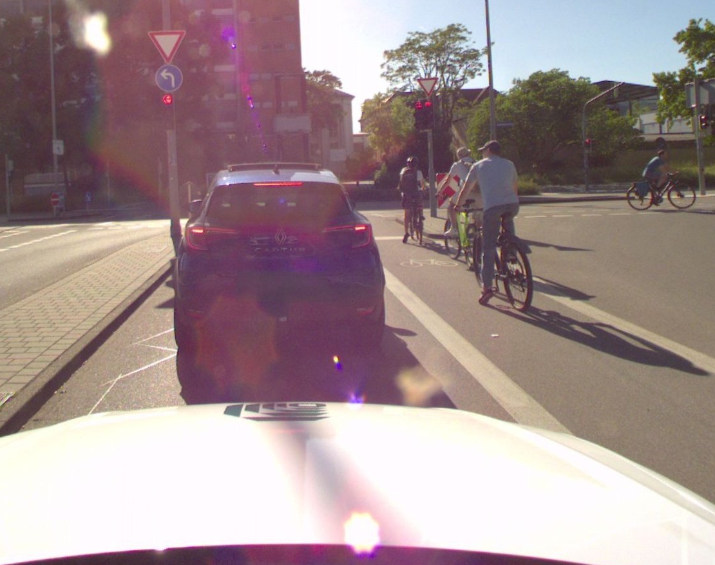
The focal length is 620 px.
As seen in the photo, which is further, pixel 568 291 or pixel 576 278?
pixel 576 278

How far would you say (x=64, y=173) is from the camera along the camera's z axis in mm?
52881

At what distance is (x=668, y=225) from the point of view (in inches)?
594

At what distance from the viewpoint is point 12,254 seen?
12.2 m

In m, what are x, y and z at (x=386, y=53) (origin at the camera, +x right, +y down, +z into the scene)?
(2.96, -24.49, 66.03)

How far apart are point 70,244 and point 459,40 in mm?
60965

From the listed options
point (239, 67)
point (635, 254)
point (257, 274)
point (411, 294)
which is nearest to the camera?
point (257, 274)

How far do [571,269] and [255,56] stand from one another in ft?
239

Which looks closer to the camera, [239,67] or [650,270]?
[650,270]

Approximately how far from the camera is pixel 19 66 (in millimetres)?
44873

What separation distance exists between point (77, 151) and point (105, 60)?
8.02m

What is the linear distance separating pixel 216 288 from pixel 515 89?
45680 millimetres

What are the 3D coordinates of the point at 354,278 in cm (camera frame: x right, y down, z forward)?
(-6, -4, 510)

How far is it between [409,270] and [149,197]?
4378 centimetres

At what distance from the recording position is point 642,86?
7496 cm

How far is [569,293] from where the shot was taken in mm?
7963

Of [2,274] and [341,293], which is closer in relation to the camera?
[341,293]

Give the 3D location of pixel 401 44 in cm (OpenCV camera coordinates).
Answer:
(449, -2496, 6471)

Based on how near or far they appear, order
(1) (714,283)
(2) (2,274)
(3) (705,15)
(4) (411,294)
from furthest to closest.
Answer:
1. (3) (705,15)
2. (2) (2,274)
3. (1) (714,283)
4. (4) (411,294)

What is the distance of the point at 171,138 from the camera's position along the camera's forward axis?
49.6 m

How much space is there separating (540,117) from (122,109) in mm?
31431

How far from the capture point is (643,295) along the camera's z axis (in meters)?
7.87

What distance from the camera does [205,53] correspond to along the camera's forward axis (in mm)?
50616
